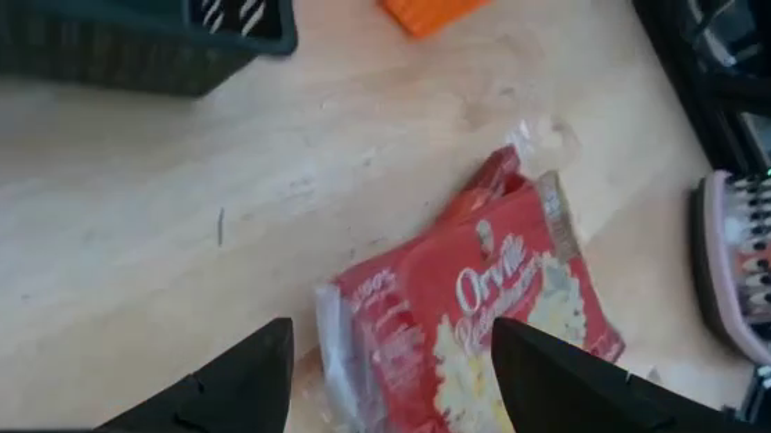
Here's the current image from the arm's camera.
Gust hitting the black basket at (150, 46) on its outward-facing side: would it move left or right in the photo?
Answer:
Right
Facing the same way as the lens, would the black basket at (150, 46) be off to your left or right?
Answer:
Left
